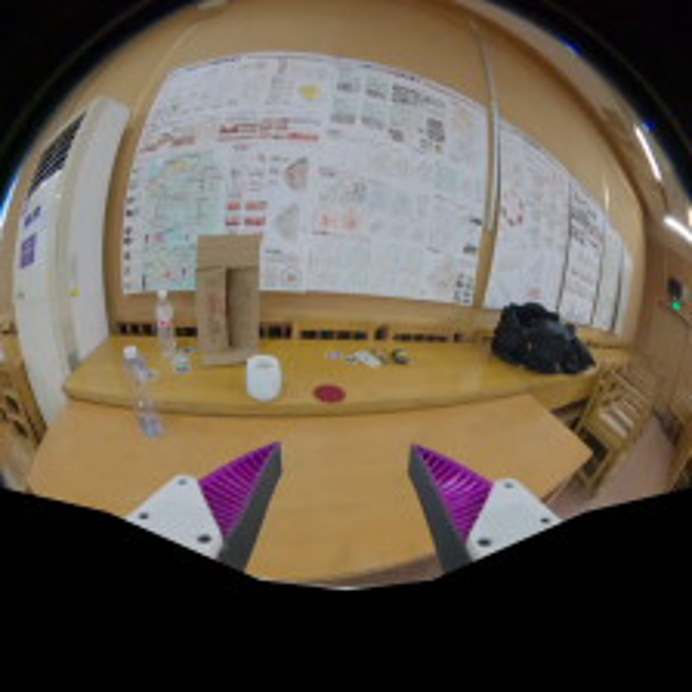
From this vantage point, how far off is the small white cup? Answer in cm. Return JSON.
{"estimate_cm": 64.3}

please estimate depth for the brown cardboard box
Answer in cm. Return JSON.
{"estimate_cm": 85.9}

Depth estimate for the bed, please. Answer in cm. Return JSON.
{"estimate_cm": null}

